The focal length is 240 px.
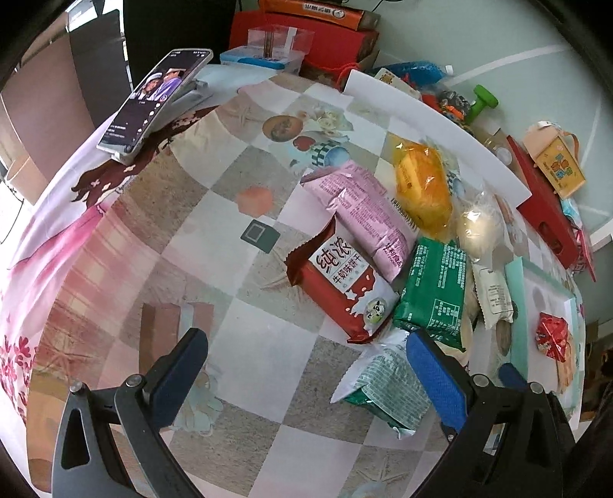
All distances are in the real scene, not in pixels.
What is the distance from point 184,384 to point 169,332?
70mm

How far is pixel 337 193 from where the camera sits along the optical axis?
16.1 cm

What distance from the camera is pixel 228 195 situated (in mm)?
177

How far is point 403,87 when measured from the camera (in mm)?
348

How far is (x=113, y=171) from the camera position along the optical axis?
168 mm

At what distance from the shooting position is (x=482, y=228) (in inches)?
7.30

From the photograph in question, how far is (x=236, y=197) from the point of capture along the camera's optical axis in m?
0.178

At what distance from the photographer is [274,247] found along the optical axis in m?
0.171

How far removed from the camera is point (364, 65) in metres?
0.342

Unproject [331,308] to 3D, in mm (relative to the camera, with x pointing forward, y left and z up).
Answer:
(144, -16, -28)

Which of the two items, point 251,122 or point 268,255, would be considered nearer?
point 268,255

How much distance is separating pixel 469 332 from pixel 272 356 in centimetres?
13.8

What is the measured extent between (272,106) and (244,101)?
1.46 inches

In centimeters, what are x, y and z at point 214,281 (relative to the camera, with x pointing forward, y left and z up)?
(15.2, 6.1, -1.2)

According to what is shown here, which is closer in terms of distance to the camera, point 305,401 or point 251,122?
point 305,401

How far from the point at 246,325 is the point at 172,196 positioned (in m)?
0.110

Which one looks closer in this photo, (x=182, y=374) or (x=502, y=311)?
(x=182, y=374)
